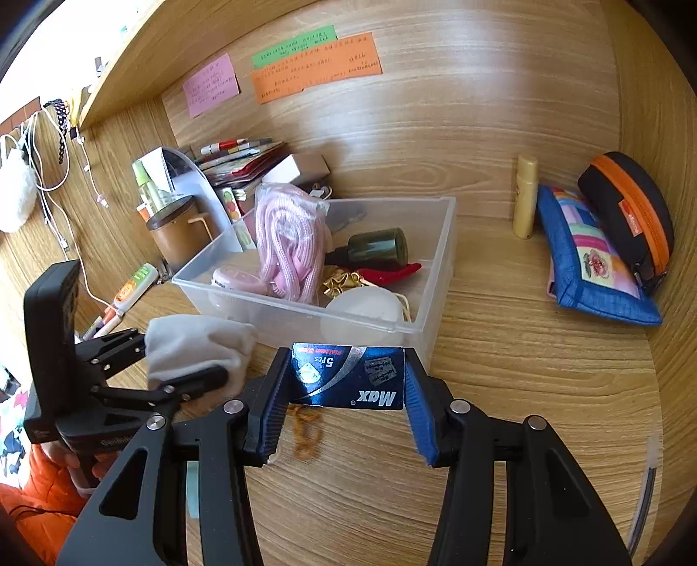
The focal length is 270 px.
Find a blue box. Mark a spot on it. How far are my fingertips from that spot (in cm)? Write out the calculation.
Where the fingertips would meet: pixel (346, 363), depth ≈ 12.9 cm
Blue box: pixel (349, 377), depth ≈ 10.7 cm
Forward = object depth − fingertip depth = 10.7 − 12.9 = -2.2 cm
Right of the fingertips ≈ 0.1 cm
Down from the fingertips ≈ 0.0 cm
Straight-line distance = √(forward² + right² + down²) = √((-2.2)² + 0.1² + 0.0²) = 2.2 cm
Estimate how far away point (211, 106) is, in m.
0.371
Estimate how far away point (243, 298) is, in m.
0.191
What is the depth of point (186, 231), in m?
0.349
